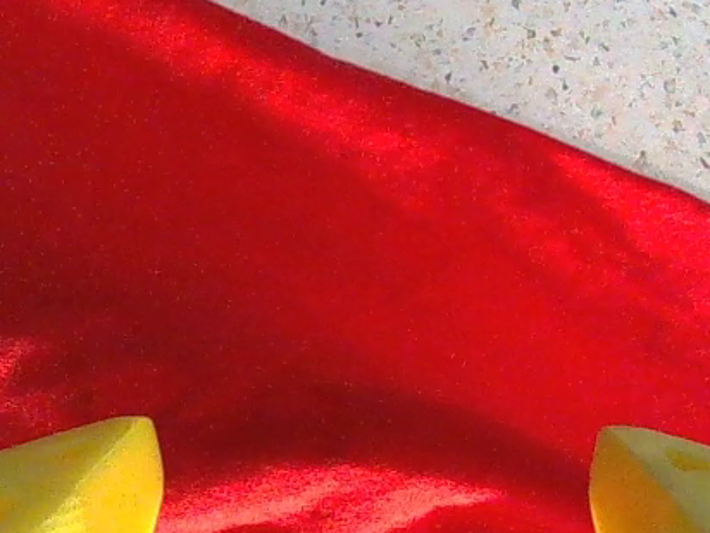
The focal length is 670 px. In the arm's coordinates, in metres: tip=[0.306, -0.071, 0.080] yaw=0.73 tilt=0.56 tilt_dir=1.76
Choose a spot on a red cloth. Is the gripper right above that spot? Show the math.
Red cloth: at (378, 307)
Where the gripper would land: (289, 359)
Error right in the image: about 0.022 m
Error up in the image: about 0.011 m
Image right, in the arm's axes = (cos(yaw), sin(yaw)) = (cos(0.73), sin(0.73)) = (0.745, 0.667)
Image up, in the arm's axes = (-sin(yaw), cos(yaw)) = (-0.667, 0.745)
Move = error right * image right + error up * image up = 0.022 * (0.745, 0.667) + 0.011 * (-0.667, 0.745) = (0.009, 0.023) m
New position = tip + move = (0.306, -0.071) + (0.009, 0.023) = (0.315, -0.048) m
Distance to move = sqrt(0.009^2 + 0.023^2) = 0.025 m
Lined up (within 0.02 m)? 0.025 >= 0.02, so no
